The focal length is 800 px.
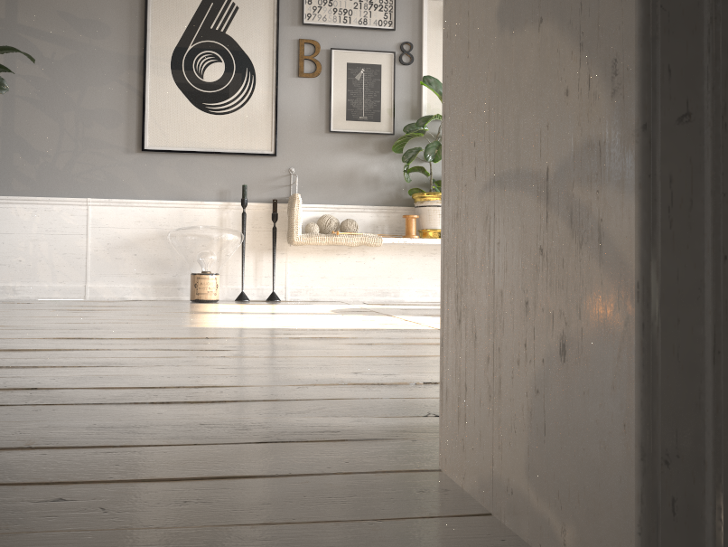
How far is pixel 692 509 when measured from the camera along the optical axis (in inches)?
20.7

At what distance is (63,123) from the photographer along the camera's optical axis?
4627 millimetres

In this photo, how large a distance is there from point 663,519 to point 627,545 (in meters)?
0.03

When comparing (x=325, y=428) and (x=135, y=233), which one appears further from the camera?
(x=135, y=233)

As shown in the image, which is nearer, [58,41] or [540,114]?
[540,114]

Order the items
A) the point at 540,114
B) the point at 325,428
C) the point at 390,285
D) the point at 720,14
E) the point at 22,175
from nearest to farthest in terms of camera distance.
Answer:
the point at 720,14 → the point at 540,114 → the point at 325,428 → the point at 22,175 → the point at 390,285

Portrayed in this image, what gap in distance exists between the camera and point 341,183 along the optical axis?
497 centimetres

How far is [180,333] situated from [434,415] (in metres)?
1.47

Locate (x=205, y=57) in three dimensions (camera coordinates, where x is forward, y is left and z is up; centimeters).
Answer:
(477, 96, 131)

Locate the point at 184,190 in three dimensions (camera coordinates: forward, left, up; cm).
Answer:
(478, 108, 50)

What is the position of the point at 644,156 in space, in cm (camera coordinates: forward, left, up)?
(52, -18, 7)

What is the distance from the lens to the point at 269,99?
15.9ft

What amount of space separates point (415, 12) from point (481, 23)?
177 inches

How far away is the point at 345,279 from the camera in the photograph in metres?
4.99

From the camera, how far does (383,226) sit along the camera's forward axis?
16.5 ft

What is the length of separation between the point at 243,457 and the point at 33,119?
421cm

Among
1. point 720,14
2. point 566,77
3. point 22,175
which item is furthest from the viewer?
point 22,175

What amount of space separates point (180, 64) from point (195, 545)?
4448 mm

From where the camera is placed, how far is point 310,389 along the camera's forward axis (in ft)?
4.86

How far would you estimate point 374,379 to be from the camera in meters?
1.60

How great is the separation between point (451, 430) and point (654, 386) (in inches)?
15.2

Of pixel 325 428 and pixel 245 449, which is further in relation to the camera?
pixel 325 428

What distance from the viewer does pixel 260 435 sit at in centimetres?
107
